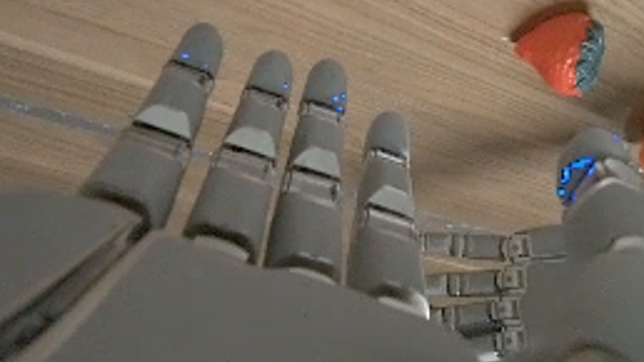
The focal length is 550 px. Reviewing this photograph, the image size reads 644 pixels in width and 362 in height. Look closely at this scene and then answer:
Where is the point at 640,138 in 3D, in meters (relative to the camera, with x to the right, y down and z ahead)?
(0.263, -0.033, 0.438)

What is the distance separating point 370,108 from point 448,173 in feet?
0.415

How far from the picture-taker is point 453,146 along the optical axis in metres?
0.459

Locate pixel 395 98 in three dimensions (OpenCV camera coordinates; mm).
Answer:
(56, -57, 405)

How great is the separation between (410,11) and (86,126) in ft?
0.901

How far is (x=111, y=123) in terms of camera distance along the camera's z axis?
447 millimetres

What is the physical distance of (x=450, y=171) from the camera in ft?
1.635

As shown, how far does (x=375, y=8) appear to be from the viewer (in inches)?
12.75

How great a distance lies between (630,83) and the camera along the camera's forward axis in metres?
0.377

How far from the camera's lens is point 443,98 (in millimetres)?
402

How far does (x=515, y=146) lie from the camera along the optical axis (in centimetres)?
45.6

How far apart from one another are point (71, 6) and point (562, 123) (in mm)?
353

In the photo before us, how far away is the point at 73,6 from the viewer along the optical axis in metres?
0.333

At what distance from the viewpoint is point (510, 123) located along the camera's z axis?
42.6 cm

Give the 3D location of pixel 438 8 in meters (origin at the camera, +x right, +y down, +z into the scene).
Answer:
(0.070, -0.095, 0.321)
